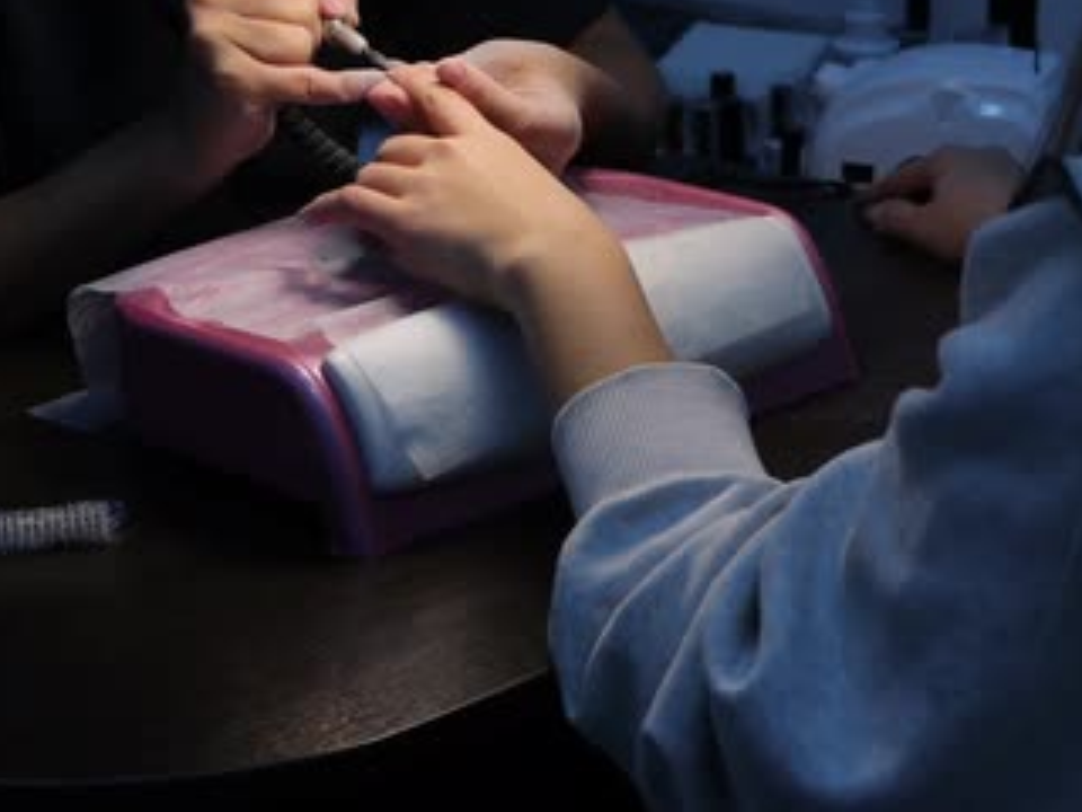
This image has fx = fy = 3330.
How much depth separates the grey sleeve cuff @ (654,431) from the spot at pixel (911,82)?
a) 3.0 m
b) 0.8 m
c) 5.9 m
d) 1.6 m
b
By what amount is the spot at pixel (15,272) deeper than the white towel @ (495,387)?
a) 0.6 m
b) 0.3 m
b
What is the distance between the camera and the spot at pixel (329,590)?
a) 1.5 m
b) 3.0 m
a
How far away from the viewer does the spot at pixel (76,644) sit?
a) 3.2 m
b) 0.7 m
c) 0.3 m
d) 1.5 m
d
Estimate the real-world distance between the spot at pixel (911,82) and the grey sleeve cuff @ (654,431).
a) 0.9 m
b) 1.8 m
a
